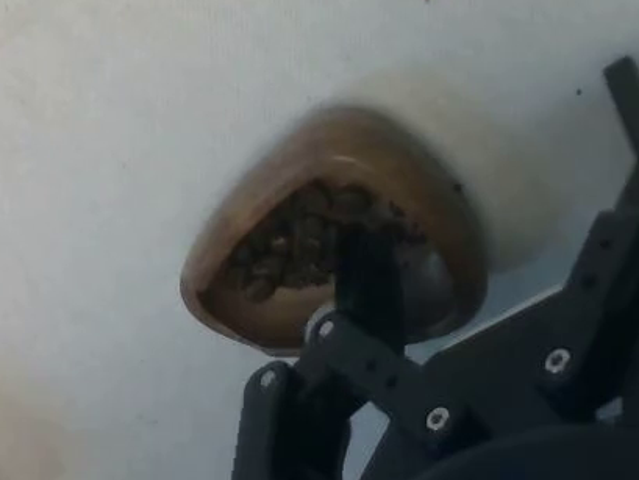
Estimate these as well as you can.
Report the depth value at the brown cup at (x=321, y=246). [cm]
29.0 centimetres.

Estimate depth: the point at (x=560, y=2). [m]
About 0.233 metres from the camera.

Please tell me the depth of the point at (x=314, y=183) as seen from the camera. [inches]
I'd estimate 10.8 inches.

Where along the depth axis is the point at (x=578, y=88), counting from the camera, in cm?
Roughly 24.7 centimetres.

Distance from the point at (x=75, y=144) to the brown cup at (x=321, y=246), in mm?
Close to 78 millimetres.

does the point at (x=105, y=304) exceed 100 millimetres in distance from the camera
Yep

